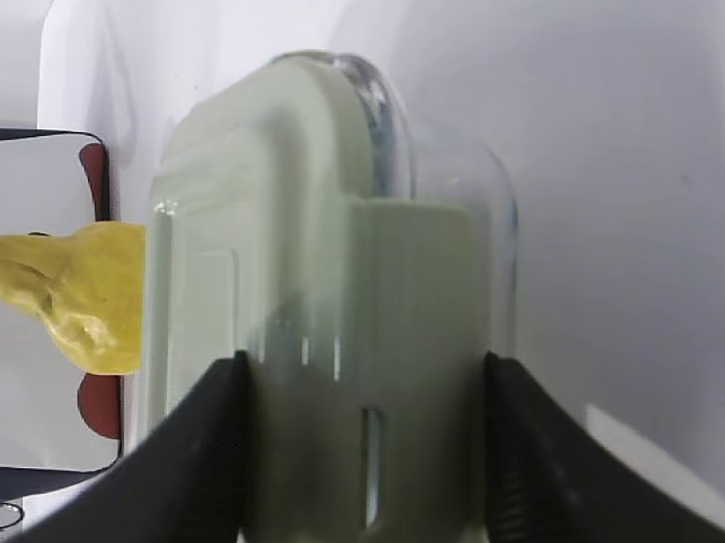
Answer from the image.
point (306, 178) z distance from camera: 4.3 inches.
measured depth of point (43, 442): 15.3 inches.
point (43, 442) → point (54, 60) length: 17.5 inches.
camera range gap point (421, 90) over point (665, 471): 2.3 inches.
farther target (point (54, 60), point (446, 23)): Point (54, 60).
